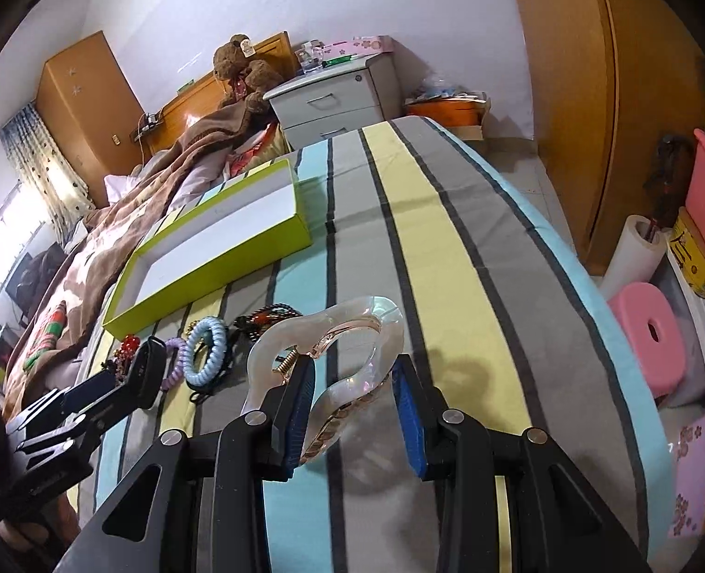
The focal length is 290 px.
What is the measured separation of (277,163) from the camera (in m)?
0.323

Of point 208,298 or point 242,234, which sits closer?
point 208,298

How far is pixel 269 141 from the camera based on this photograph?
0.956 m

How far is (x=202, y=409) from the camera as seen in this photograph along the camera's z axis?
0.169 metres

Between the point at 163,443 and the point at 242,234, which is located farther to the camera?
the point at 242,234

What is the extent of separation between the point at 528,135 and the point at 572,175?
1.983 feet

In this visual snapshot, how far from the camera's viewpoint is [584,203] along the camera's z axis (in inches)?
22.16

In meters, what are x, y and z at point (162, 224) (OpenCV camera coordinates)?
(-0.377, -0.125, 0.466)

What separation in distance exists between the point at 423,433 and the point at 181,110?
6.908 ft

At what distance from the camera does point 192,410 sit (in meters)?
0.171

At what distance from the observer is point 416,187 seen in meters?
0.256

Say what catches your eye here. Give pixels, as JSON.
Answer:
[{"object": "pink stool", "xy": [650, 338]}]

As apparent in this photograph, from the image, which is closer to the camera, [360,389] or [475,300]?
[360,389]

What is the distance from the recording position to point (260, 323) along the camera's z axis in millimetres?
192

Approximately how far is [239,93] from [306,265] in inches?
46.61

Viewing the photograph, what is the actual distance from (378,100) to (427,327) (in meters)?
0.908

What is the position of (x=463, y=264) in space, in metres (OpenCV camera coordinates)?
(0.075, -0.015, 0.182)

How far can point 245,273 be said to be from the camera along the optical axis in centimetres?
24.8
